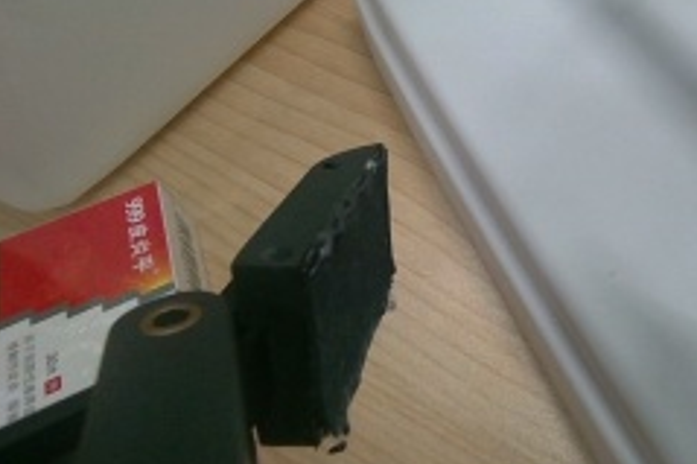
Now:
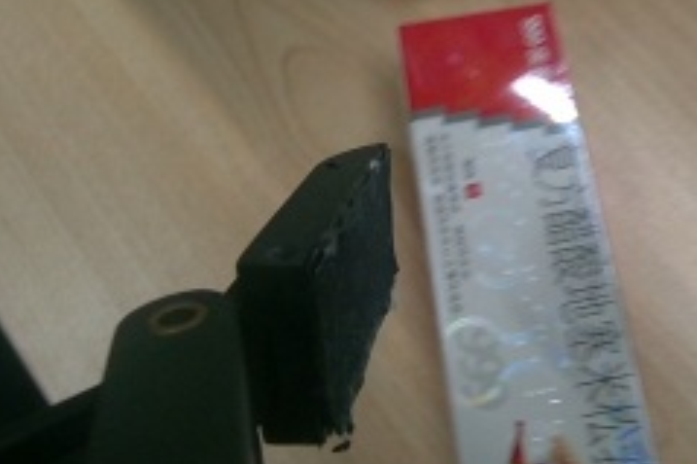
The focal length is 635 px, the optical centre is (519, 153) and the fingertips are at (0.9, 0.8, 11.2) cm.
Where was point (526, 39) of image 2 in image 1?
[128, 220]
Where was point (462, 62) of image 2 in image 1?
[59, 258]
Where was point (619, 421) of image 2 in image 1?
out of view
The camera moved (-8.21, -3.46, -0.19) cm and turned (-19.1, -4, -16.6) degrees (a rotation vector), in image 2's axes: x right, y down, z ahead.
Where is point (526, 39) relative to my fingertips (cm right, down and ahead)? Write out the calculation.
In image 1: (128, 220)
Lens distortion: small
Corrected for the turn = (128, 220) rotated by (19.1, 4, 16.6) degrees = (197, -101)
Disparity in x = 197 - 526 = -329 px
Pixels from centre = 197 - 519 = -322 px
Depth = (focal length * move right - pixels from centre * move ahead) / disparity = (635 * (-8.21) - (-322) * (-0.19)) / (-329) = (-5213.35 - 61.18) / (-329) = -5274.53 / (-329) = 16.0 cm
Right of the camera = (x - centre x) * depth / focal length = (526 - 519) * 16.0 / 635 = 0.2 cm
Down from the camera = (y - centre y) * depth / focal length = (39 - 153) * 16.0 / 635 = -2.9 cm
Offset = (right, down, depth) - fingertips = (0.2, -2.9, 16.0) - (0.9, 0.8, 11.2) = (-0.7, -3.7, 4.8) cm
Between the fingers? no
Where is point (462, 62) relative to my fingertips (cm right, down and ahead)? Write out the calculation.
In image 1: (59, 258)
Lens distortion: small
Corrected for the turn = (59, 258) rotated by (19.1, 4, 16.6) degrees = (129, -82)
Disparity in x = 129 - 462 = -333 px
Pixels from centre = 129 - 519 = -390 px
Depth = (focal length * move right - pixels from centre * move ahead) / disparity = (635 * (-8.21) - (-390) * (-0.19)) / (-333) = (-5213.35 - 74.1) / (-333) = -5287.45 / (-333) = 15.9 cm
Right of the camera = (x - centre x) * depth / focal length = (462 - 519) * 15.9 / 635 = -1.4 cm
Down from the camera = (y - centre y) * depth / focal length = (62 - 153) * 15.9 / 635 = -2.3 cm
Offset = (right, down, depth) - fingertips = (-1.4, -2.3, 15.9) - (0.9, 0.8, 11.2) = (-2.3, -3.1, 4.7) cm
Between the fingers? no
